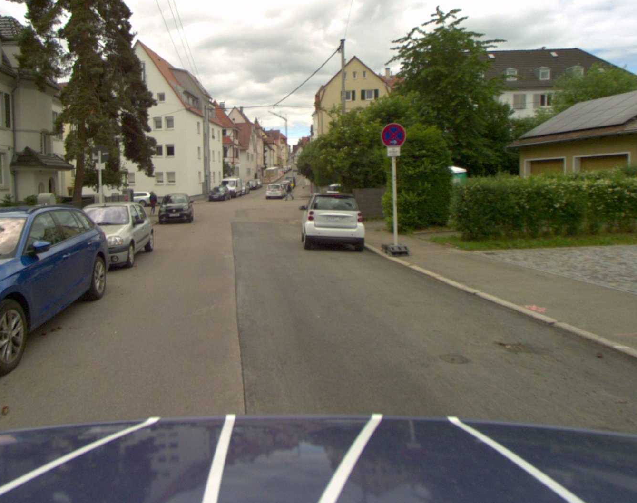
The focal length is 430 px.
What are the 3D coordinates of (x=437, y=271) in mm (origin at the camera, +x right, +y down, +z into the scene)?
(2157, 346, 9231)

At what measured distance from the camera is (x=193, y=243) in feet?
45.2

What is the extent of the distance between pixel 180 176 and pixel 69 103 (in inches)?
937

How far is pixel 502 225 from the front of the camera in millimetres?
12536

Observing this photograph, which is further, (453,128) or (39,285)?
(453,128)

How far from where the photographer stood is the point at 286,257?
34.5 feet

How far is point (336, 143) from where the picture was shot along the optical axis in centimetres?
2031

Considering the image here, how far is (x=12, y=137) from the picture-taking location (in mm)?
20015

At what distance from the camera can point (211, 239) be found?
14.6 m

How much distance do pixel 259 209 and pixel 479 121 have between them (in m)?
14.5

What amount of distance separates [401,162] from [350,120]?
268 inches

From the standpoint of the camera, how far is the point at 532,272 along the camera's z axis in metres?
9.26

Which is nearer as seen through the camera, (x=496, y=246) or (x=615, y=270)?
(x=615, y=270)

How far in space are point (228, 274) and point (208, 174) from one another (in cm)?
4334

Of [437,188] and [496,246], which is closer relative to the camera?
[496,246]

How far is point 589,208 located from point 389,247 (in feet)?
18.1

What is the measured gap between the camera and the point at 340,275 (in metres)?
8.57

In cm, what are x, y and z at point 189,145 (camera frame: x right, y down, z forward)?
(-1340, -1069, 4164)

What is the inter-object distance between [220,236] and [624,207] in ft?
38.4

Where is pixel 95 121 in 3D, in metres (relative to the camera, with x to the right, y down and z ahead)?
(-10.80, -6.17, 18.59)

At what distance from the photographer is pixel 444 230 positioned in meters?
15.0

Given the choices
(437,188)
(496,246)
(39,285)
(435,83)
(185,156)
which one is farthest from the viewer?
(185,156)

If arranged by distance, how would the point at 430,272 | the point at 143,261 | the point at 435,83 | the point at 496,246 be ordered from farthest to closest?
the point at 435,83 > the point at 496,246 > the point at 143,261 > the point at 430,272
